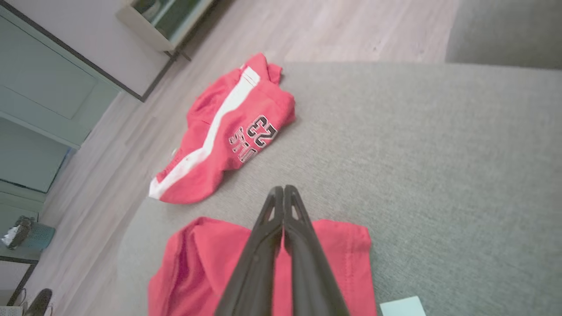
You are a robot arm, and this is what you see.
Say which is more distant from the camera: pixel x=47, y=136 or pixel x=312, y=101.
Pixel x=47, y=136.
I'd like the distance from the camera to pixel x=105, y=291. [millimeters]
About 1021 mm.
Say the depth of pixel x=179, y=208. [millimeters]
About 327 mm.
